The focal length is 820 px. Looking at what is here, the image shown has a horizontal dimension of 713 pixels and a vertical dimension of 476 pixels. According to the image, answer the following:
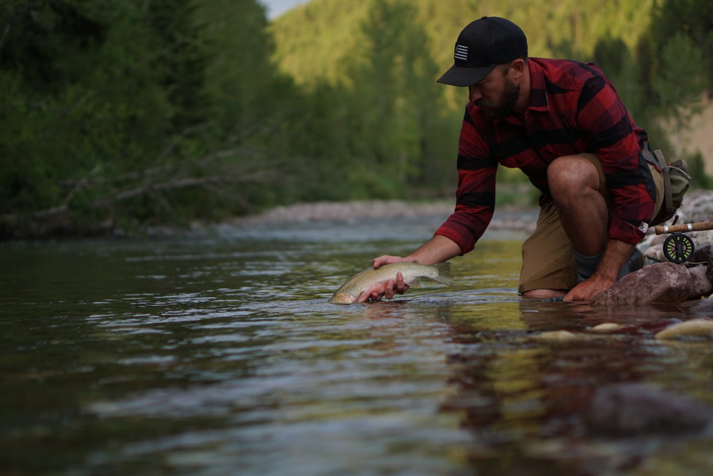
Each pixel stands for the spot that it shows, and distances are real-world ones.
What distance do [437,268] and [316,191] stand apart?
35.1 meters

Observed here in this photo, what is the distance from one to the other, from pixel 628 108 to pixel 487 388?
4526 cm

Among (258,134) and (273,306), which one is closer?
(273,306)

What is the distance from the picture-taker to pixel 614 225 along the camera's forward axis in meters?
4.28

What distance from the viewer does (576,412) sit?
2071 mm

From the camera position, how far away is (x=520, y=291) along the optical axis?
4.95m

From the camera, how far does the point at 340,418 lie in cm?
215

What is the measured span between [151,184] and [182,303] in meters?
10.8

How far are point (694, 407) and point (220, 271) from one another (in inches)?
254

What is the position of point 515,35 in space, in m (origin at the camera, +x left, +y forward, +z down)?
(-0.79, 4.07, -1.01)

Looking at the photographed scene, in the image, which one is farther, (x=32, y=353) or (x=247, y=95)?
(x=247, y=95)

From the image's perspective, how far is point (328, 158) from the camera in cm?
4517

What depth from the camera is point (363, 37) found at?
6818cm

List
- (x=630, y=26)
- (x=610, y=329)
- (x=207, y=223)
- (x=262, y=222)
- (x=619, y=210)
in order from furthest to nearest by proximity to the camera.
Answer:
(x=630, y=26) → (x=262, y=222) → (x=207, y=223) → (x=619, y=210) → (x=610, y=329)

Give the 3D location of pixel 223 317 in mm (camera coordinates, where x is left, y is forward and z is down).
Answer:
(702, 4327, 422)

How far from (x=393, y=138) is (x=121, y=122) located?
49525 mm

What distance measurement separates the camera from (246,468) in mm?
1760

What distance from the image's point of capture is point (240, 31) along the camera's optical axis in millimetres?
41096

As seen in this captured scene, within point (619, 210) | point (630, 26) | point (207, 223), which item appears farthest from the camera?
point (630, 26)

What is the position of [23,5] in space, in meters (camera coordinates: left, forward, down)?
(5.29, 12.98, -3.69)

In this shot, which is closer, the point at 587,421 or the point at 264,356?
the point at 587,421

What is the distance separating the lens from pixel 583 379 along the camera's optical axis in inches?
96.1

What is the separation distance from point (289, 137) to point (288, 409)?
3597cm
